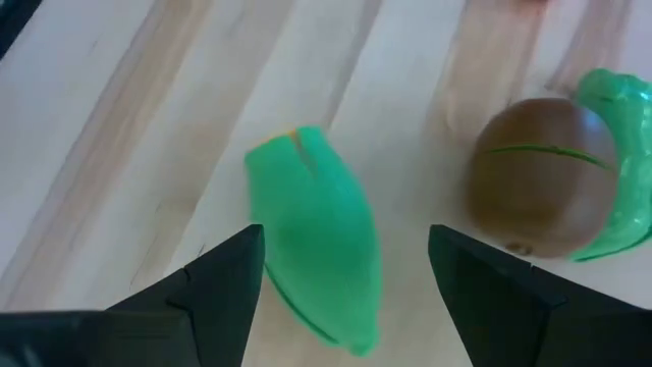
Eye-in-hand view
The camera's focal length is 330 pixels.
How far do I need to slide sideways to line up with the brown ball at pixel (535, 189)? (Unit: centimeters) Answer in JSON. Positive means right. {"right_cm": 6.5}
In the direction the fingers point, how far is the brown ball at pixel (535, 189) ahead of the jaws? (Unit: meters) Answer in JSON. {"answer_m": 0.015}
